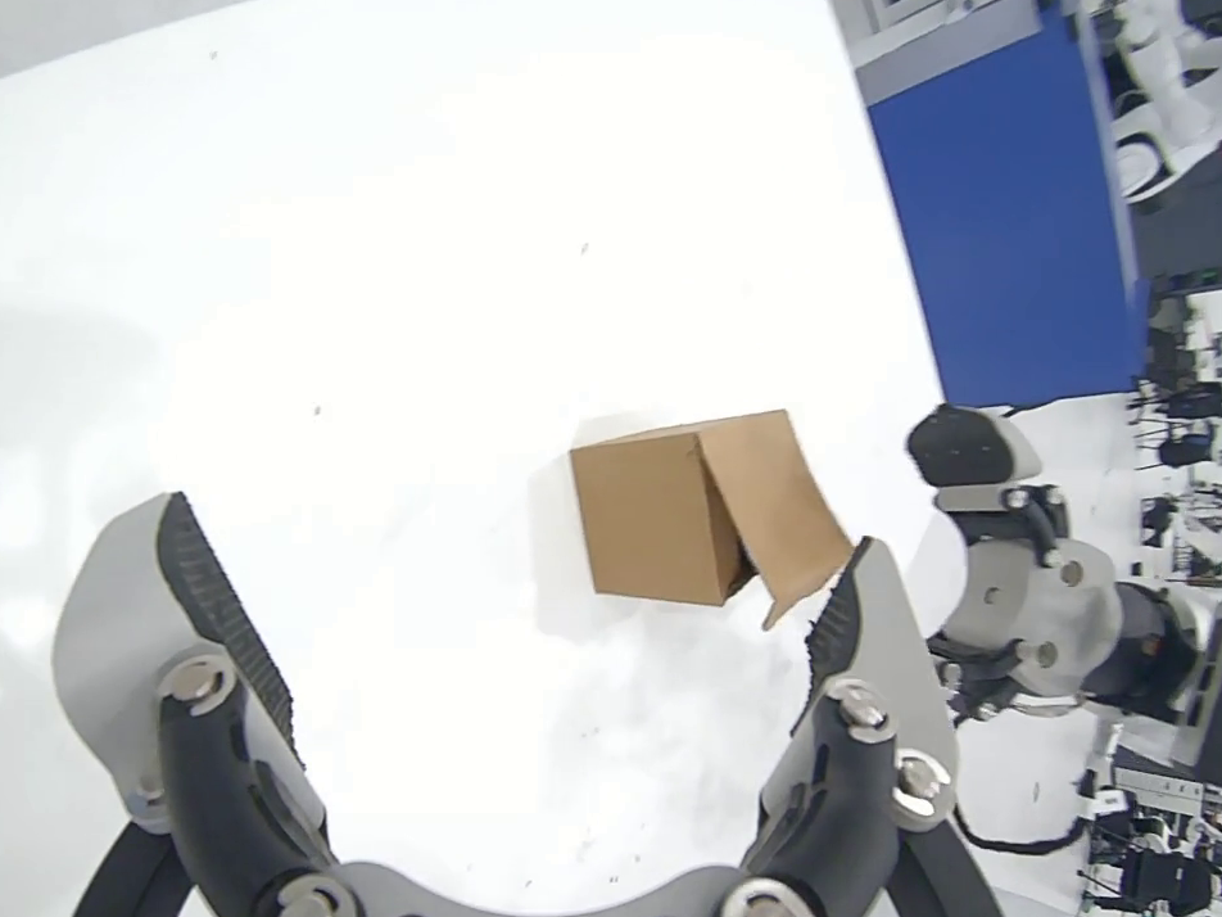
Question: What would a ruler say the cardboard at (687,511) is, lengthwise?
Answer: Probably 12.1 cm.

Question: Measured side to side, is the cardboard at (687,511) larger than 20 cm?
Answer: No

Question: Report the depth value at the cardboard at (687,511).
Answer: About 28.0 cm from the camera.

